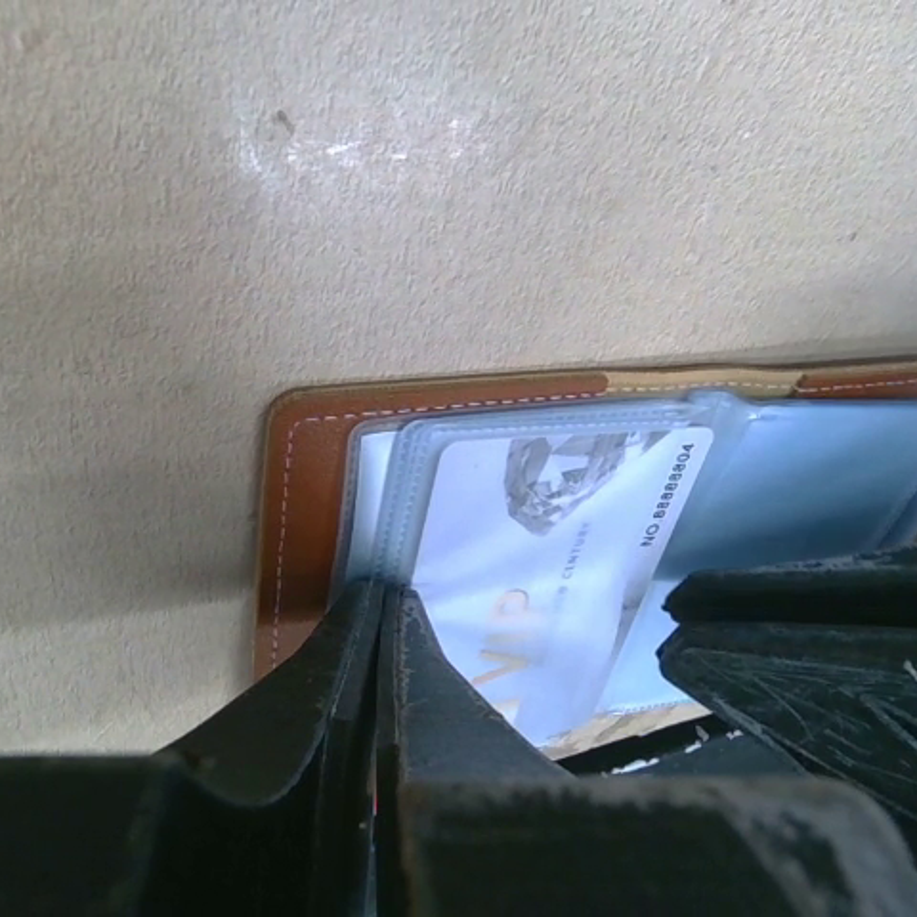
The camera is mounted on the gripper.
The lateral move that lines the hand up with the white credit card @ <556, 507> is 3 cm right.
